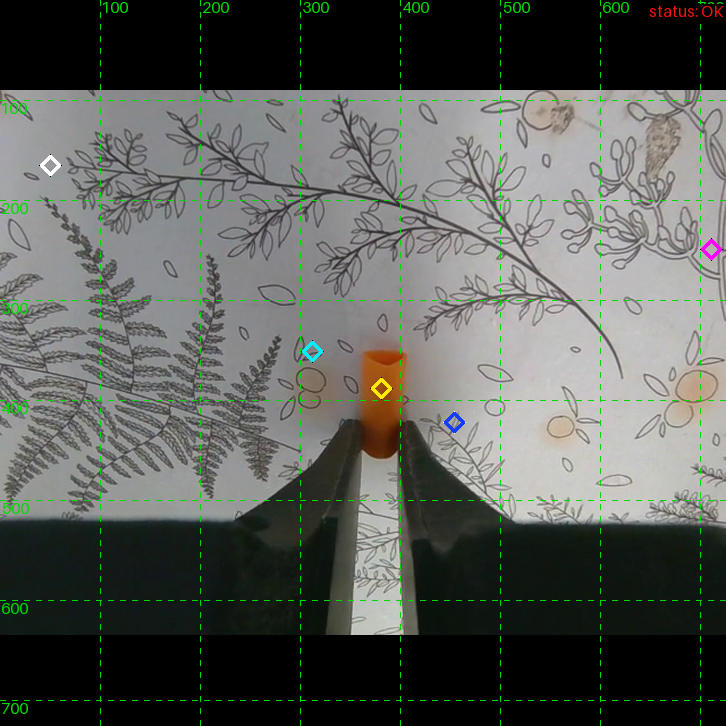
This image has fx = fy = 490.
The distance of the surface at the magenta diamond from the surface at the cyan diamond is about 5 inches.
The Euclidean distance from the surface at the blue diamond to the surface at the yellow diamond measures 1 inch.
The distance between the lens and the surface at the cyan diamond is 6 inches.
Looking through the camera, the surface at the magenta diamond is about 5 inches away.
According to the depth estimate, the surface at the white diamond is 5 inches from the camera.
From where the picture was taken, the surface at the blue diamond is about 6 inches away.
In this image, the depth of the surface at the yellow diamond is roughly 6 inches.
